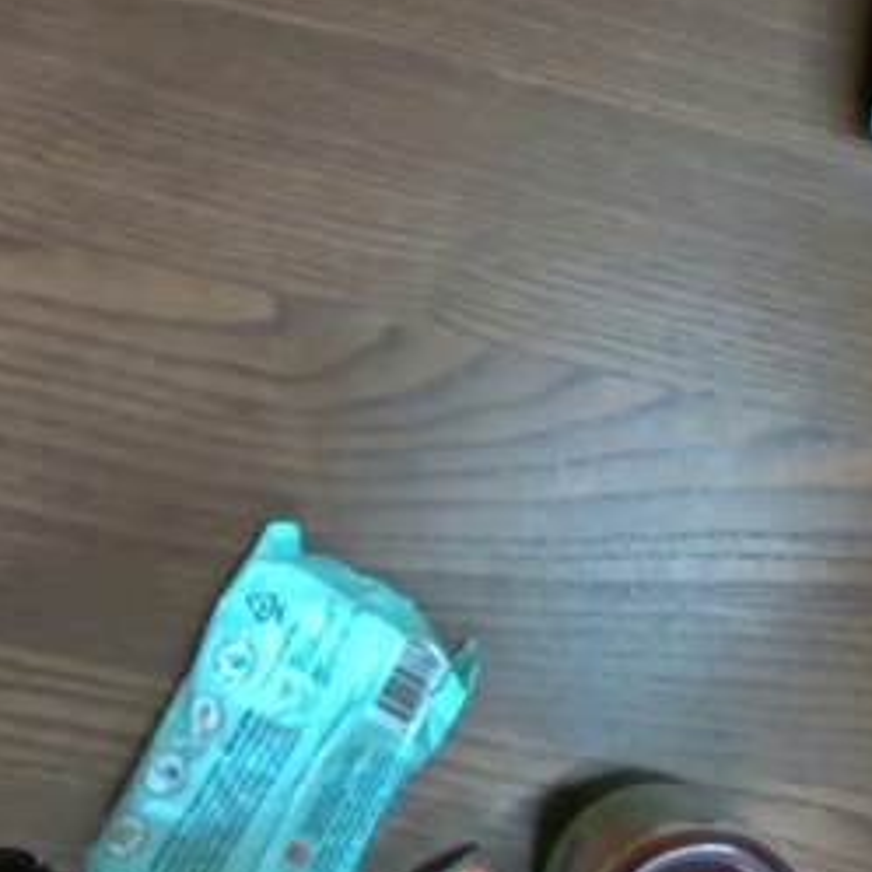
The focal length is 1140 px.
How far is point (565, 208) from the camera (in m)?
0.37
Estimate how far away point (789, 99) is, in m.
0.39
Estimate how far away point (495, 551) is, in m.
0.36
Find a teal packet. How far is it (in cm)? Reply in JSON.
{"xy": [327, 688], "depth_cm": 33.5}
